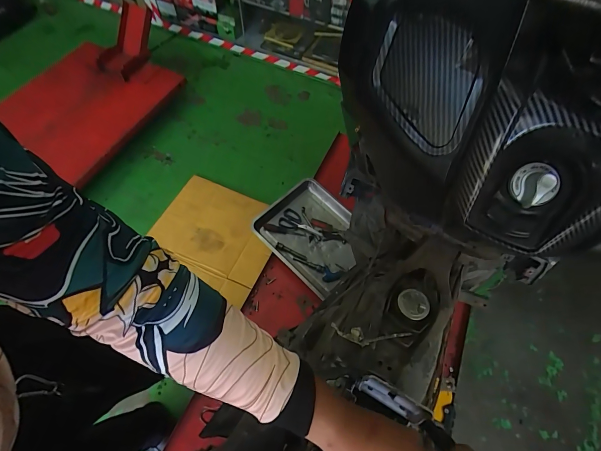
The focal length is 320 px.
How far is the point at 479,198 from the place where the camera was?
1.057ft

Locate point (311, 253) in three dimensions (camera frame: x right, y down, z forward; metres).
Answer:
(0.041, 0.106, 1.214)

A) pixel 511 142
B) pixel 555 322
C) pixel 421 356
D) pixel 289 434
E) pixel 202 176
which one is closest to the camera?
pixel 511 142

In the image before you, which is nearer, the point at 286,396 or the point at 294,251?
the point at 286,396

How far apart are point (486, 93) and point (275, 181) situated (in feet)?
4.368

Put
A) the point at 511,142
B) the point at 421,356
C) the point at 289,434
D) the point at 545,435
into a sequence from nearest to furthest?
the point at 511,142 → the point at 289,434 → the point at 421,356 → the point at 545,435

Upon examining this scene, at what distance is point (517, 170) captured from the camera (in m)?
0.313

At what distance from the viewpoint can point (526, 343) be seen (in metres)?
1.218

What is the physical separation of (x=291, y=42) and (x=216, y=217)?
3.986 feet

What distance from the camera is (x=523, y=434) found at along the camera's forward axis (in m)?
1.083

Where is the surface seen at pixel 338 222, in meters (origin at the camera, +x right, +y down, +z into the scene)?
(0.155, -0.011, 1.305)

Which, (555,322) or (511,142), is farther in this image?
(555,322)

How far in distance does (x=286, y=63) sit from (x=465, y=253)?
1844 mm

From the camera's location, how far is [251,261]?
135.1cm

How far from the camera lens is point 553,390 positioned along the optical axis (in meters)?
1.147

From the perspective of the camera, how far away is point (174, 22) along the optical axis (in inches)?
82.62

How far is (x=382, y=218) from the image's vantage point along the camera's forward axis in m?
0.765

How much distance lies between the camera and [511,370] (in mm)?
1171

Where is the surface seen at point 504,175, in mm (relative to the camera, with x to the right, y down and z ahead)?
(208, -51, 321)

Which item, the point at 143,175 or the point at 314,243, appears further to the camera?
the point at 143,175

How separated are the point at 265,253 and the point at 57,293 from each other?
1.093m

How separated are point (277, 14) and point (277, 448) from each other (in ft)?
6.871

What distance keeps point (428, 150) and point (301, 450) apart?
1.328 feet
